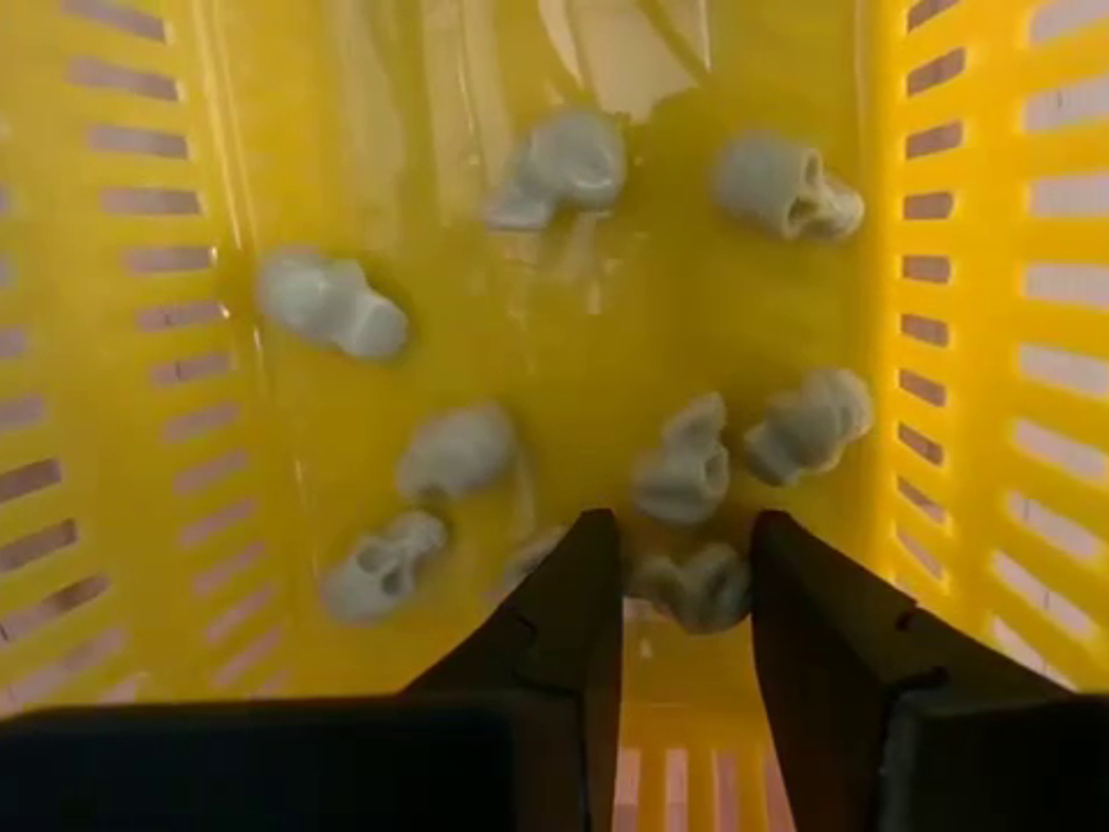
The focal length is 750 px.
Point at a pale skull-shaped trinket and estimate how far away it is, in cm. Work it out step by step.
Location: (689, 585)
Opposite edges: (688, 555), (688, 632)
Apparent span = 632 - 555 = 77 px
Actual span ≈ 1.1 cm
Distance from the camera = focal length * actual span / apparent span = 750 * 1.1 / 77 = 10.7 cm
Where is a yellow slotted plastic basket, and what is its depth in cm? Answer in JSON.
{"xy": [1052, 347], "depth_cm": 6.4}
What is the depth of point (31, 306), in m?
0.07
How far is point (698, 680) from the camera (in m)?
0.11
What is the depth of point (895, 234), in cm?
9.3
